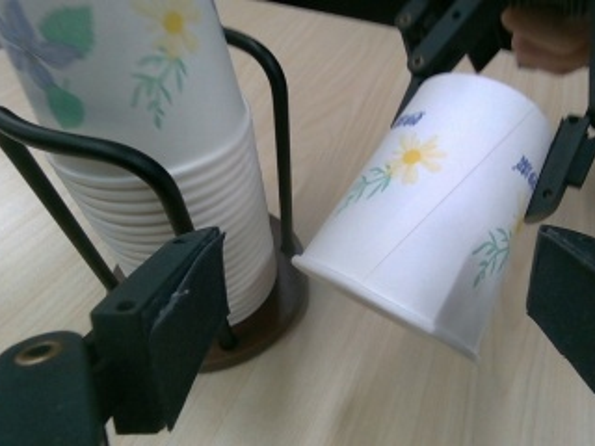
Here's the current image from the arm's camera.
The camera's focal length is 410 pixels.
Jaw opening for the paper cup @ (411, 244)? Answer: It measures about 2.0 inches.
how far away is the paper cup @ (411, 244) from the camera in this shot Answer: It's about 4.3 inches away.
